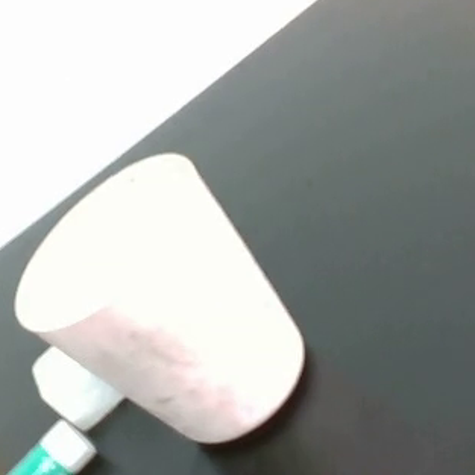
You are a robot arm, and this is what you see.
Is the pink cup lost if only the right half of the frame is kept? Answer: yes
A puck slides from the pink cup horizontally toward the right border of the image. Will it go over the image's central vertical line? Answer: yes
